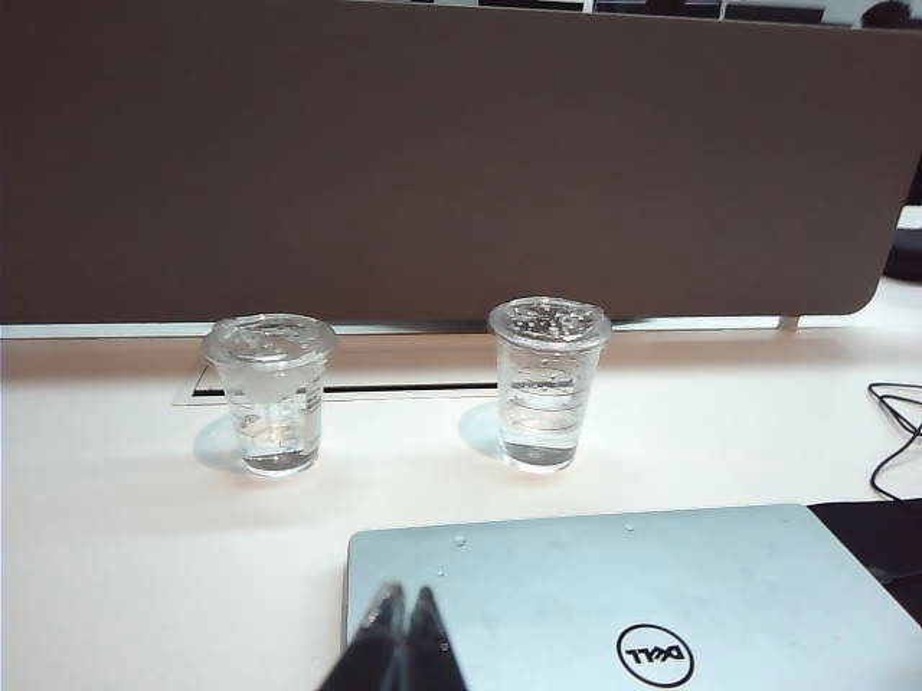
- whats the distance gripper tips -> the cup located at (267, 359)
- 390 mm
- Tell me whether the jaws would still fall short of the laptop located at (709, 598) once pushed 100 mm along their axis. Answer yes or no.
- Yes
- Is the laptop located at (709, 598) located at the right of the gripper, in this picture? Answer yes or no.
- Yes
